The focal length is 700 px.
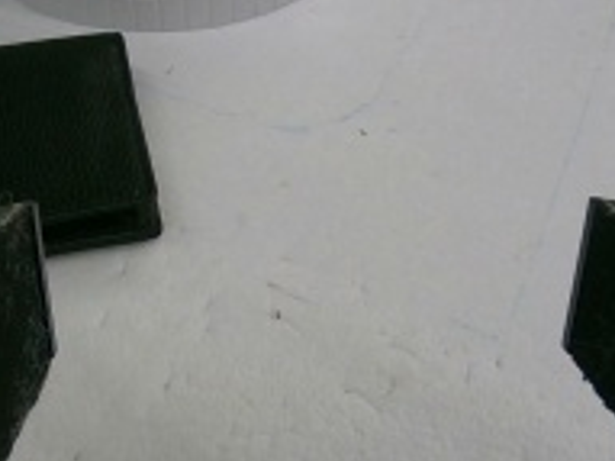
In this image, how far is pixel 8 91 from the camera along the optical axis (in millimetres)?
224

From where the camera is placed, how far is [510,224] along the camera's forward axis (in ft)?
0.727

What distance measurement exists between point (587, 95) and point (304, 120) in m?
0.107

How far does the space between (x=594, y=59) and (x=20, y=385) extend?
0.262 m

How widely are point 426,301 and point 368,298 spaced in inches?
0.64

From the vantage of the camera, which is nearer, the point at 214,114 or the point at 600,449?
the point at 600,449

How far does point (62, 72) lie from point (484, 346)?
0.160m

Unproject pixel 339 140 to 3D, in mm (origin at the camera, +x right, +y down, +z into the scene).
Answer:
(11, -31, 245)

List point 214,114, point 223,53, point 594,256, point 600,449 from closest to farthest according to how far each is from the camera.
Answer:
1. point 594,256
2. point 600,449
3. point 214,114
4. point 223,53

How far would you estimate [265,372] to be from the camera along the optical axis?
0.587 ft

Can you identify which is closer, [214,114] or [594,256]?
[594,256]

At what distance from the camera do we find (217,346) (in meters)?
0.183

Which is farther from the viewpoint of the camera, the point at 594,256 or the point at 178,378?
the point at 178,378

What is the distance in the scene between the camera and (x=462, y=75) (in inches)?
10.88

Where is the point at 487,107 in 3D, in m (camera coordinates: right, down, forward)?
(0.065, -0.044, 0.263)

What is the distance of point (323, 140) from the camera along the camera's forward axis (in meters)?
0.245

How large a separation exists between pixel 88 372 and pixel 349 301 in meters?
0.073

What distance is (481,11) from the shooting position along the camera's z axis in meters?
0.309

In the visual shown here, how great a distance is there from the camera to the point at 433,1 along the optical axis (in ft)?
1.029

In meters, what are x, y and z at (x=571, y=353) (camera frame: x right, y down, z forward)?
(0.040, 0.019, 0.110)

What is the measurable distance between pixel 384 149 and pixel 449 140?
0.023 m

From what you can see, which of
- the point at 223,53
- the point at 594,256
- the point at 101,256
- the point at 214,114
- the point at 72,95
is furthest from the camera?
the point at 223,53

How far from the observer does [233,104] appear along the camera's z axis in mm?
257
